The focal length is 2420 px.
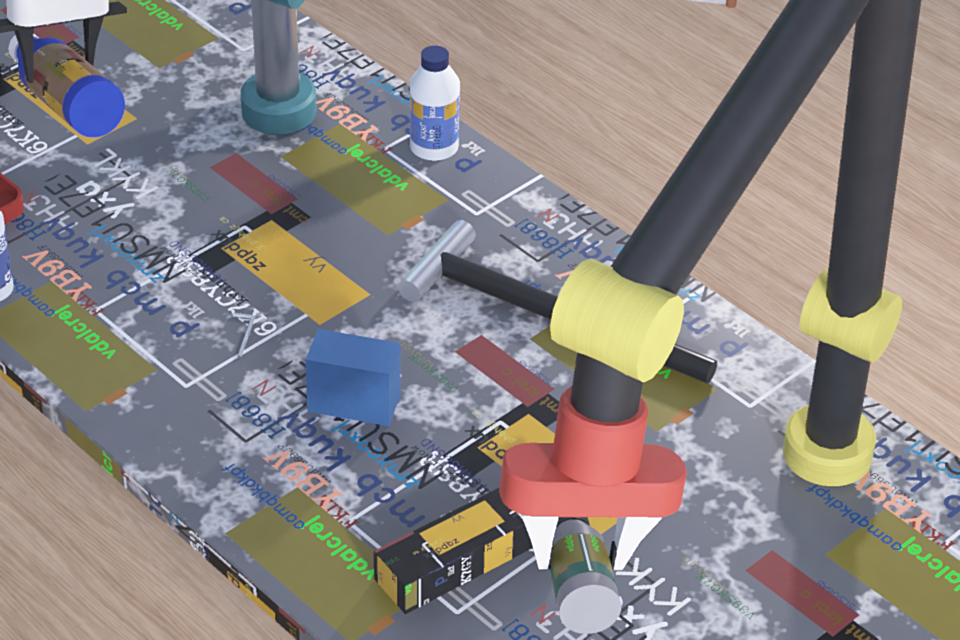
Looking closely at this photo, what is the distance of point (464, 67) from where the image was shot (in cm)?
393.9

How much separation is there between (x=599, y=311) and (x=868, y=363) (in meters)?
0.61

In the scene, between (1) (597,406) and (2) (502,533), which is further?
(2) (502,533)

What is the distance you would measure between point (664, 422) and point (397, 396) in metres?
0.26

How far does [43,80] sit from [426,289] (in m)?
0.48

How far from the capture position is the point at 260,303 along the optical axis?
2.44 meters

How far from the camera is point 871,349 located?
2.15 meters

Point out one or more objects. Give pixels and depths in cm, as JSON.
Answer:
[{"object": "bottle", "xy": [434, 106], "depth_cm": 256.8}, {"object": "box", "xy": [450, 551], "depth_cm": 215.1}]

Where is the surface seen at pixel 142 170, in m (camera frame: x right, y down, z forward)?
(-0.363, -0.161, 2.596)

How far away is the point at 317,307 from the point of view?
8.009 feet

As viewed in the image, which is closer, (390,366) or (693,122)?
(390,366)

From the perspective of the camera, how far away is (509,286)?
2434 millimetres

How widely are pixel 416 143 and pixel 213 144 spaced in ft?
0.73

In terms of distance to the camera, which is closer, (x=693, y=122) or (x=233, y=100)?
(x=233, y=100)

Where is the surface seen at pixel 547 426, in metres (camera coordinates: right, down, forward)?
(0.065, 0.102, 2.323)

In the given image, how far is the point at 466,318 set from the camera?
2434 mm

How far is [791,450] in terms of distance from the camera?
2270 millimetres

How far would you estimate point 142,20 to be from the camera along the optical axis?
2.80 meters
